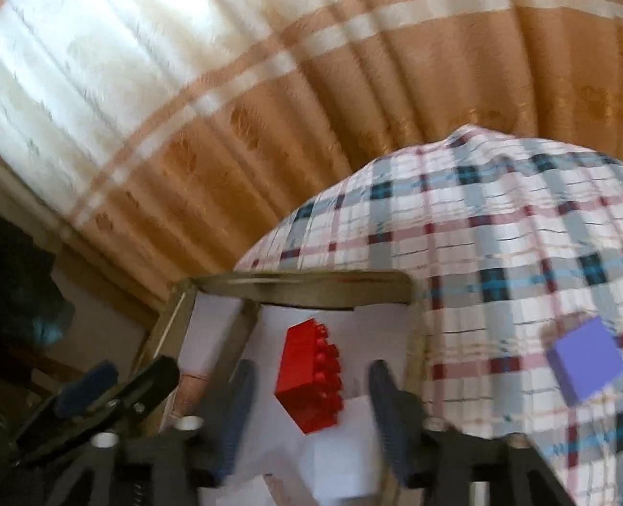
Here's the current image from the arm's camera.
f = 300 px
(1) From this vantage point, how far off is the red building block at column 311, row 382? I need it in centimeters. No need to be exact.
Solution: Somewhere near 12 centimeters.
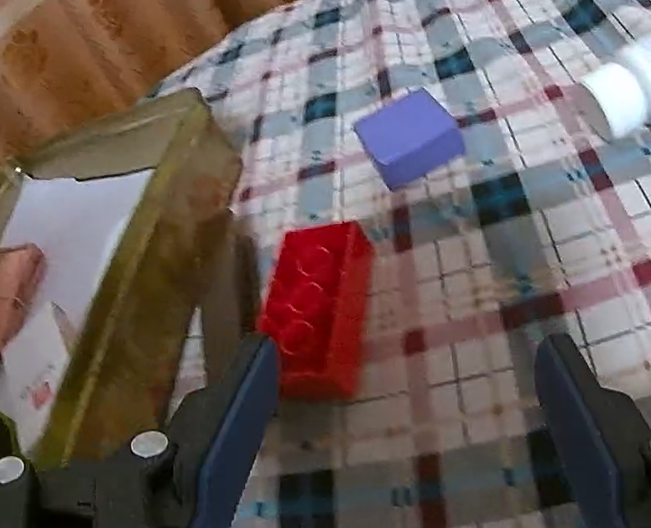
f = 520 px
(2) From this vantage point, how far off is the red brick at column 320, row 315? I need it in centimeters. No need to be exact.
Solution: Somewhere near 17 centimeters.
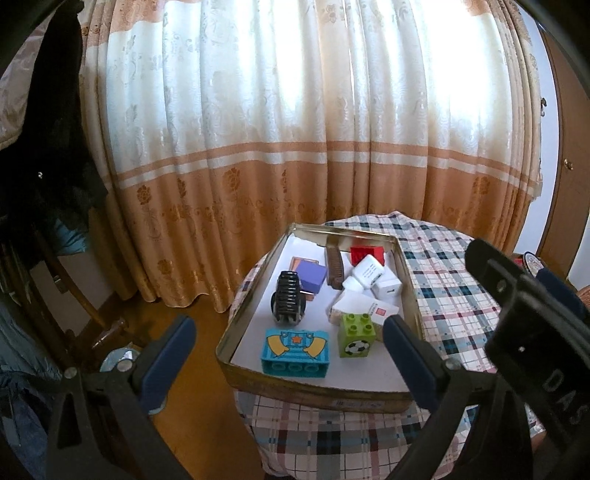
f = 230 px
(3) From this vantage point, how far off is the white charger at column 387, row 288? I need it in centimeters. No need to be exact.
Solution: Somewhere near 28 centimeters.
